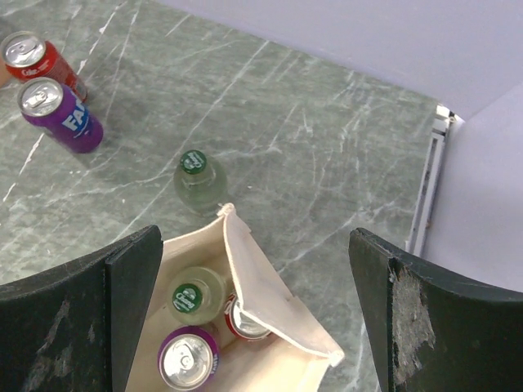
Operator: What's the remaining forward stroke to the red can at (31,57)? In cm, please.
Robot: 30.9 centimeters
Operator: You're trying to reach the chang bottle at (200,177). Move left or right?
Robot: Left
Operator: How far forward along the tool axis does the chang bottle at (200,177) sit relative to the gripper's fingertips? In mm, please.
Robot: 150 millimeters
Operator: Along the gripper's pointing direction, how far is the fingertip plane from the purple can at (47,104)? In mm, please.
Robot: 252 millimeters
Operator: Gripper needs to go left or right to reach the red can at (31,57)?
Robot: Left
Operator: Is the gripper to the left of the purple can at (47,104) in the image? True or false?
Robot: False
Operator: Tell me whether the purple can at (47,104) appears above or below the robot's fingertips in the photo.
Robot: Above
